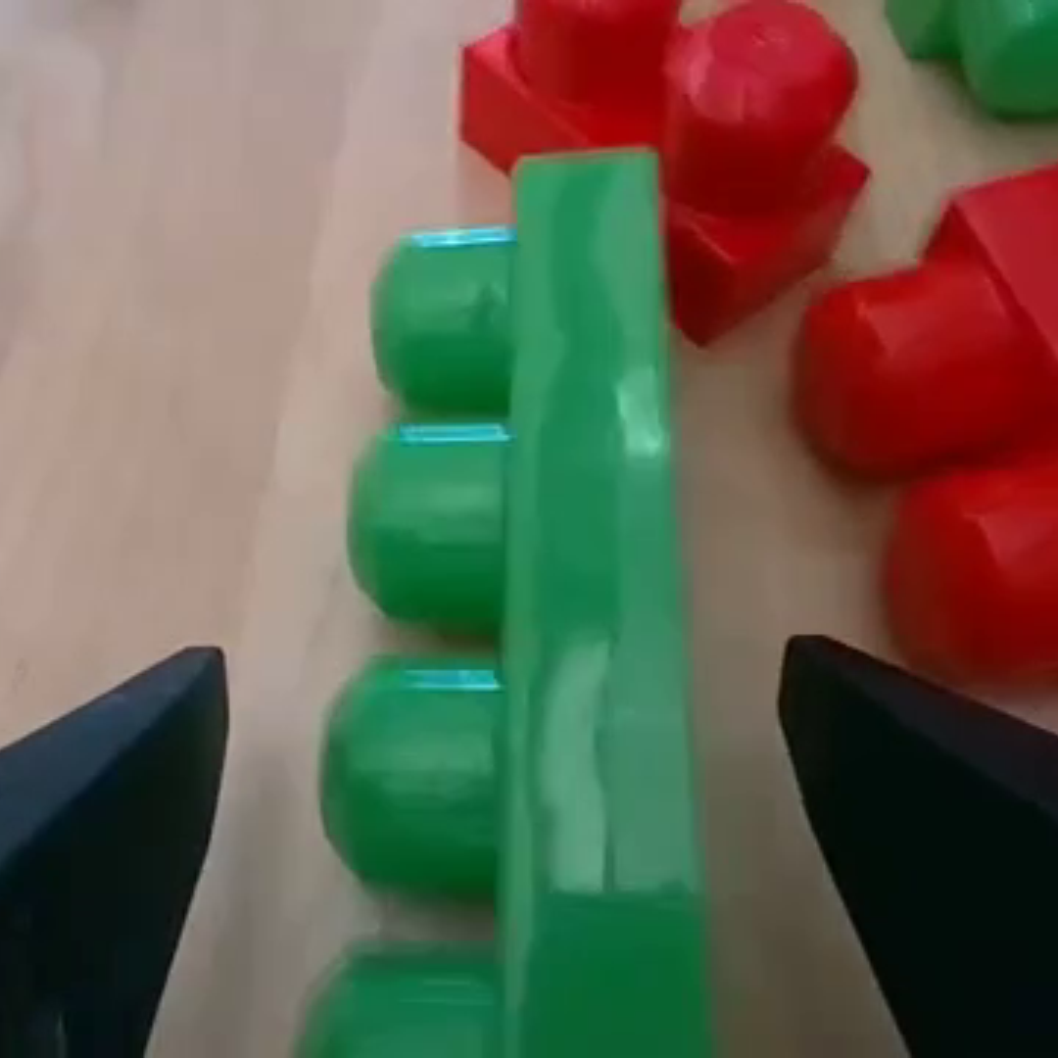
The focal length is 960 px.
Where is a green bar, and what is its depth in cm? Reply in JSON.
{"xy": [606, 894], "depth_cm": 8.4}
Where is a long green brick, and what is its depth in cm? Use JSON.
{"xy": [592, 985], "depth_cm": 8.1}
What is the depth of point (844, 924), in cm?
11.2
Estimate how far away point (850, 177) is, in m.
0.14
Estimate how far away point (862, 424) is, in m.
0.12
